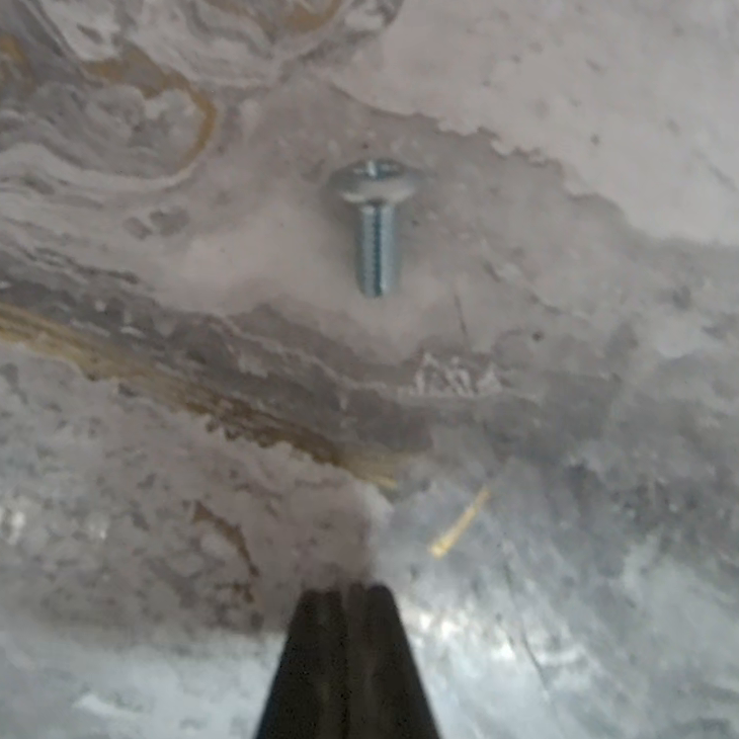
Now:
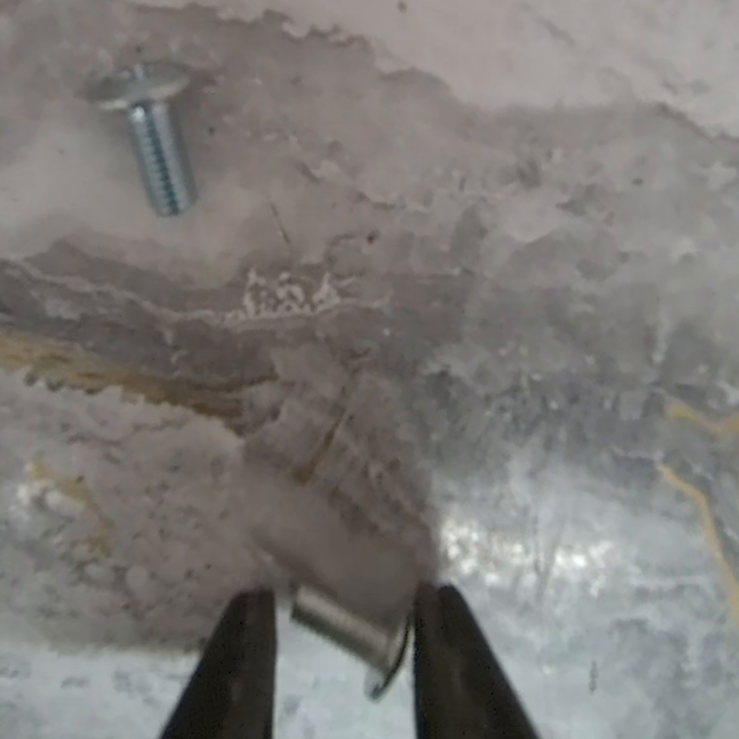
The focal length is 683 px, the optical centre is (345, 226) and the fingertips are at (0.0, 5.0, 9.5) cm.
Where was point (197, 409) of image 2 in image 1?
[356, 473]
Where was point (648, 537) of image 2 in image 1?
out of view
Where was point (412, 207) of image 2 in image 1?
[576, 313]
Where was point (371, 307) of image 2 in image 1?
[526, 398]
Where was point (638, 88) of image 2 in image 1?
out of view
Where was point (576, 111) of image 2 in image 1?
[729, 248]
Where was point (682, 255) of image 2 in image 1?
out of view
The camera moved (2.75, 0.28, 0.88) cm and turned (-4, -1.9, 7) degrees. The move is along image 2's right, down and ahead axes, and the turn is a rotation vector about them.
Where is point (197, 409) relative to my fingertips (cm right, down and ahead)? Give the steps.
Match in image 1: (356, 473)
Lens distortion: small
With the camera's turn undone = (356, 473) rotated by (4, 1.9, -7) degrees = (405, 416)
Disparity in x = 405 - 197 = 208 px
Pixels from centre = 405 - 345 = 60 px
Depth = (focal length * move right - pixels from centre * move ahead) / disparity = (683 * 2.75 - 60 * 0.88) / 208 = (1878.25 - 52.8) / 208 = 1825.45 / 208 = 8.8 cm
Right of the camera: about -1.9 cm
Down from the camera: about 2.2 cm
Offset = (right, down, depth) - fingertips = (-1.9, 2.2, 8.8) - (0.0, 5.0, 9.5) = (-1.9, -2.8, -0.7) cm
Between the fingers? no
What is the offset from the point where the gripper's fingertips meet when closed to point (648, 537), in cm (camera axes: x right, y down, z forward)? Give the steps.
Match in image 1: out of view, so can't triangulate
Depth: about 9.8 cm
Right of the camera: about 4.4 cm
Down from the camera: about 4.2 cm
Offset = (right, down, depth) - fingertips = (4.4, 4.2, 9.8) - (0.0, 5.0, 9.5) = (4.4, -0.8, 0.3) cm
Between the fingers? maybe
